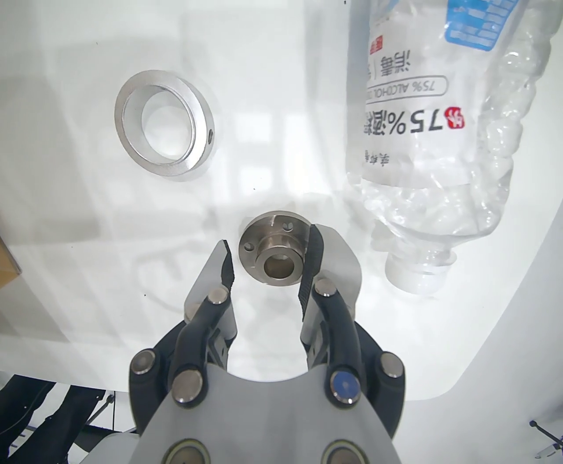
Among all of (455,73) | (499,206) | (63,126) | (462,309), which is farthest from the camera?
(462,309)

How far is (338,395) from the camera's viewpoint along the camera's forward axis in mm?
53

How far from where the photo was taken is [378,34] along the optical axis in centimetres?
6.4

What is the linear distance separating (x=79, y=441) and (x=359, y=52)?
4.234ft

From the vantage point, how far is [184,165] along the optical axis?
11.7 cm

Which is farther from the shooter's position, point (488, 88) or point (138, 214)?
point (138, 214)

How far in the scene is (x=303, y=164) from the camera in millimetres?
123

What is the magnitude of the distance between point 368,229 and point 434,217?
60 mm

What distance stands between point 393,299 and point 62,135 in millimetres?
253

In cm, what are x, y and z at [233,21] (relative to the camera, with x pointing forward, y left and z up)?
(9.3, 2.0, 9.9)

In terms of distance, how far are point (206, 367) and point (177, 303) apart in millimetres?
137

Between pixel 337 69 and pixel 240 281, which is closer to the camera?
pixel 337 69

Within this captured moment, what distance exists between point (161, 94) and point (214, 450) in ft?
0.477

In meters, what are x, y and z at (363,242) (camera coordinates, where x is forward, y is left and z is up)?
(0.144, -0.059, -0.007)

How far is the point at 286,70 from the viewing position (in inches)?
3.99

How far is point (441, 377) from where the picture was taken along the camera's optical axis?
211 mm

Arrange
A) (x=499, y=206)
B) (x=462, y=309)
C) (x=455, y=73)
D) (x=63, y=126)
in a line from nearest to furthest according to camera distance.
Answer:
1. (x=455, y=73)
2. (x=499, y=206)
3. (x=63, y=126)
4. (x=462, y=309)

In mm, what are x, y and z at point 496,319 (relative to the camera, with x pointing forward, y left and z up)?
(171, -190, -75)

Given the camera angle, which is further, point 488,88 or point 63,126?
point 63,126

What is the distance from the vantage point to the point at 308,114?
4.33 inches

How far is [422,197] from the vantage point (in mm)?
75

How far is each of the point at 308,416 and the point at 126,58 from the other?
16.7cm

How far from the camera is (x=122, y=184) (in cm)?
13.4
